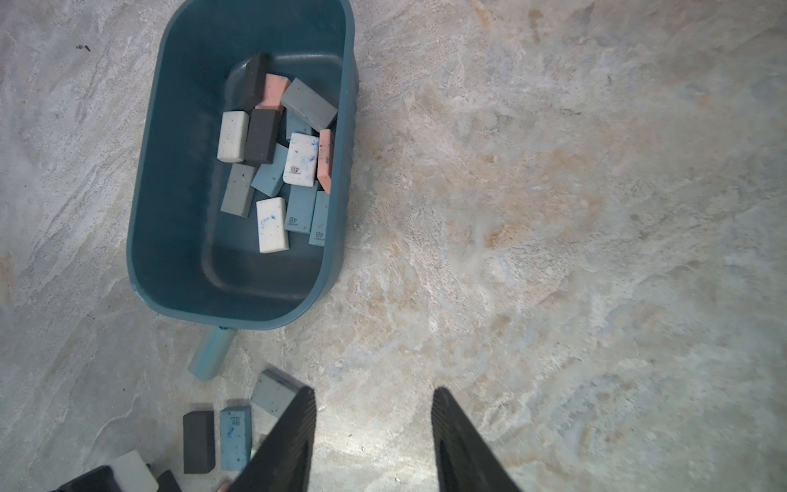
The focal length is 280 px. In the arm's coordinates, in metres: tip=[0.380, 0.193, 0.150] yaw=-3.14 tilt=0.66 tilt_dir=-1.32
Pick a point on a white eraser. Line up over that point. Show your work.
White eraser: at (271, 231)
Where the gripper would land: (407, 342)
Error right in the image ≈ -0.116 m
Error up in the image ≈ 0.086 m
Image right, in the arm's axes = (cos(yaw), sin(yaw)) = (cos(-3.14), sin(-3.14)) = (-1.000, -0.002)
Image up, in the arm's axes = (-sin(yaw), cos(yaw)) = (0.002, -1.000)
Move = error right · image right + error up · image up = -0.116 · (-1.000, -0.002) + 0.086 · (0.002, -1.000) = (0.116, -0.086) m
Goal = tip + move = (0.380, 0.193) + (0.116, -0.086) = (0.496, 0.107) m
Length of the move = √(0.116² + (-0.086)²) = 0.144 m
Lined up already (within 0.02 m)? 0.144 ≥ 0.02, so no
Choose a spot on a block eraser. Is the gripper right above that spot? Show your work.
Block eraser: at (304, 144)
Where the gripper would land: (407, 342)
Error right in the image ≈ -0.086 m
Error up in the image ≈ 0.156 m
Image right, in the arm's axes = (cos(yaw), sin(yaw)) = (cos(-3.14), sin(-3.14)) = (-1.000, -0.002)
Image up, in the arm's axes = (-sin(yaw), cos(yaw)) = (0.002, -1.000)
Move = error right · image right + error up · image up = -0.086 · (-1.000, -0.002) + 0.156 · (0.002, -1.000) = (0.086, -0.156) m
Goal = tip + move = (0.380, 0.193) + (0.086, -0.156) = (0.466, 0.037) m
Length of the move = √(0.086² + (-0.156)²) = 0.178 m
Lined up (within 0.02 m)? 0.178 ≥ 0.02, so no
